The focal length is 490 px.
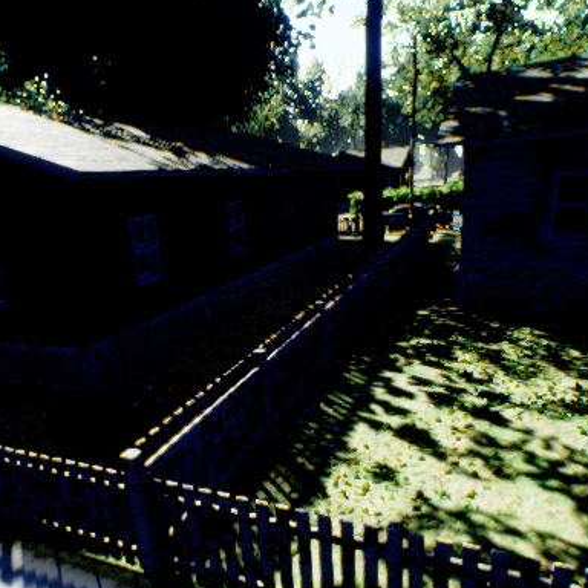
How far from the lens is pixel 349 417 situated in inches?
337

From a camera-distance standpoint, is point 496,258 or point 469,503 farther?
point 496,258

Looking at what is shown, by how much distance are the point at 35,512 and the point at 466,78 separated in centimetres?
1790

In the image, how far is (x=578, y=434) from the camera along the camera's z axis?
772cm

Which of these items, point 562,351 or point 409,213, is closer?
point 562,351

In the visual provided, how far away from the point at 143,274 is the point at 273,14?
77.6 ft

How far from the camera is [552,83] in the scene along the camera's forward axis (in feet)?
50.2

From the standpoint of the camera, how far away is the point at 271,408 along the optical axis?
7992 millimetres

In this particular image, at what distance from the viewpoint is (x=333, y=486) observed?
21.4ft

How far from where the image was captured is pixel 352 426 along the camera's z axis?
8228 millimetres

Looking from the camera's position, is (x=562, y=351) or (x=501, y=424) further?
(x=562, y=351)

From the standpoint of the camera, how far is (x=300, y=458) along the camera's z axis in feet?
23.8

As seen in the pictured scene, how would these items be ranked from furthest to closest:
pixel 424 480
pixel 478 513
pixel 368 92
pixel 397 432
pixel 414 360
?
pixel 368 92 > pixel 414 360 > pixel 397 432 > pixel 424 480 > pixel 478 513

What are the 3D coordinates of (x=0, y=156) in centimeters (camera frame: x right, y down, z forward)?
(-577, -263, 947)

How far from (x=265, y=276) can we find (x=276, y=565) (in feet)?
47.9

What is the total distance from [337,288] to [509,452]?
5427mm

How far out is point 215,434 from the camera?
6.17 metres

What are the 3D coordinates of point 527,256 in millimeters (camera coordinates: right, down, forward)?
(6086, -839, 13986)

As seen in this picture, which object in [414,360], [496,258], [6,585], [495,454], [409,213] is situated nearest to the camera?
[6,585]

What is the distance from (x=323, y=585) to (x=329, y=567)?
24cm

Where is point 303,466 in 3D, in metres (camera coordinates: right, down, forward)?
(0.13, 2.60, 7.06)

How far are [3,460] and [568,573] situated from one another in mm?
5781

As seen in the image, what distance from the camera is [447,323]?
13799mm
